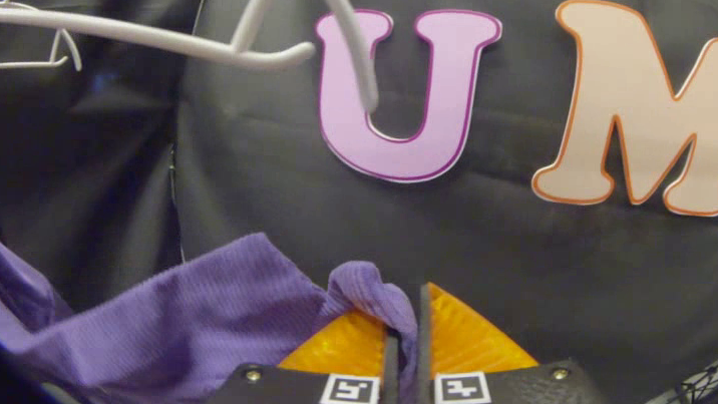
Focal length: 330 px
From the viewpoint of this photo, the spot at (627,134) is 29.1 cm away.
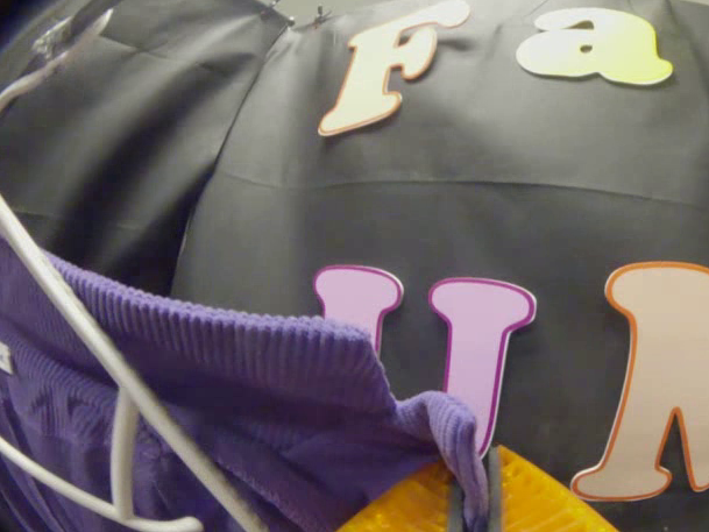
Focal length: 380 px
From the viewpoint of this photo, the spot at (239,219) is 63.3 cm away.
